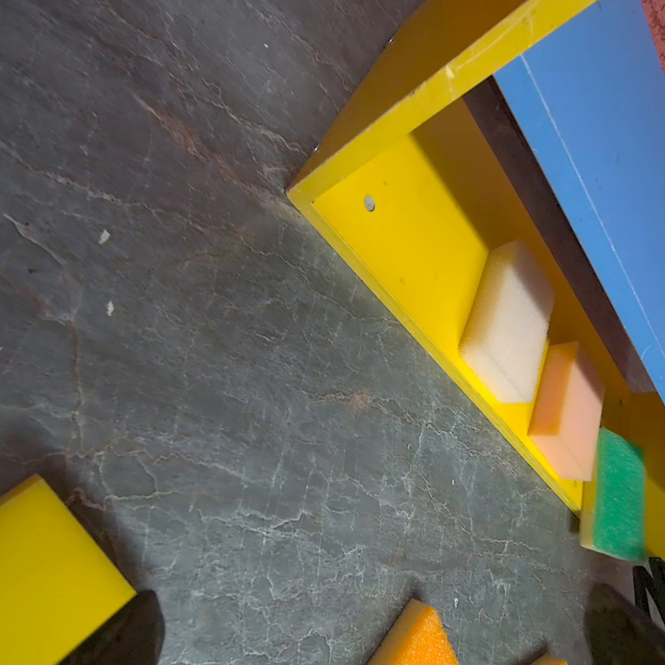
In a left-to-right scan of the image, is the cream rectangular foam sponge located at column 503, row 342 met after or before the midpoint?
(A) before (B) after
B

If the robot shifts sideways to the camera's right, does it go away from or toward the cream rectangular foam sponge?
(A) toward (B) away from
A

